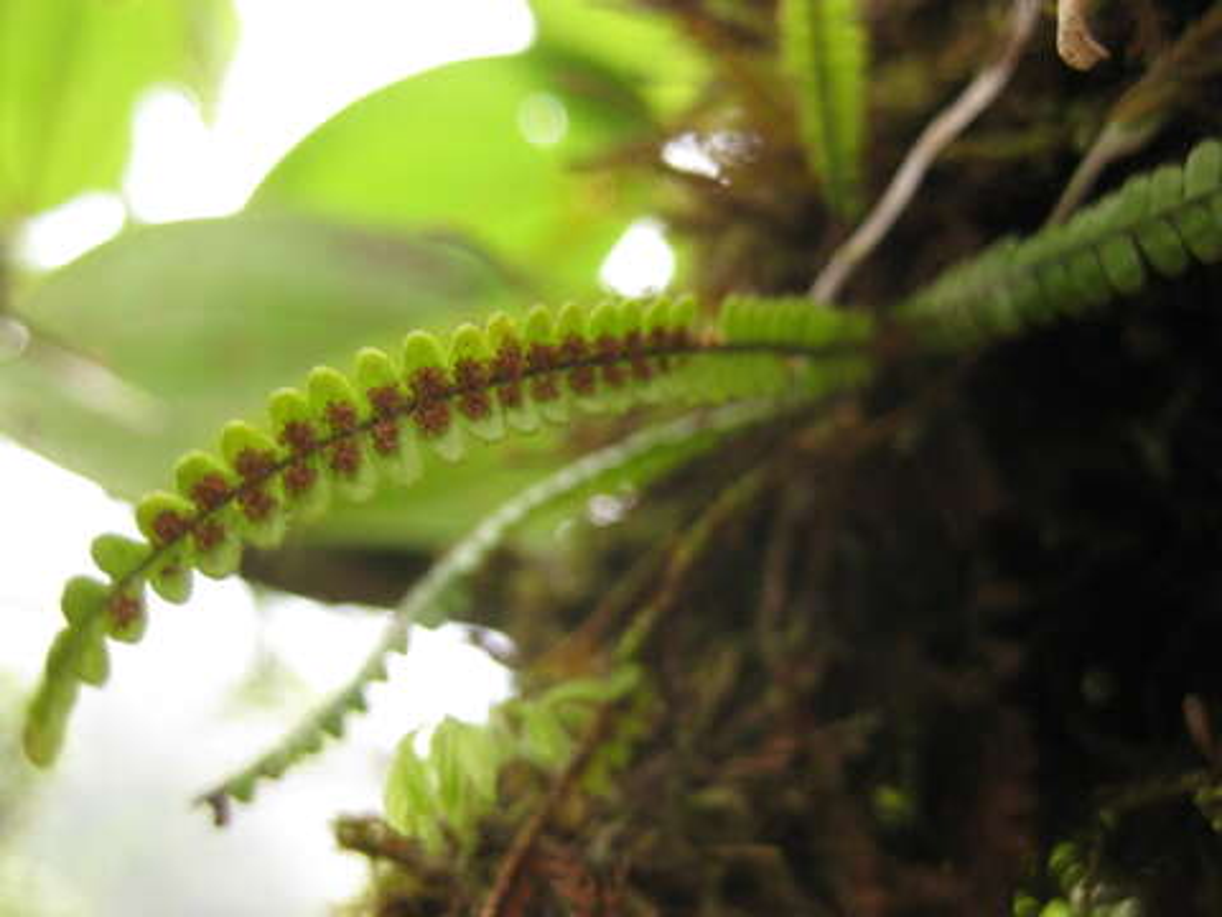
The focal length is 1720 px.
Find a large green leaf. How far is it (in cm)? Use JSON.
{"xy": [482, 164], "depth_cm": 17.3}
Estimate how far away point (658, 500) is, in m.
0.13
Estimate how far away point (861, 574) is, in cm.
11.1
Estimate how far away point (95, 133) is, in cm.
17.7
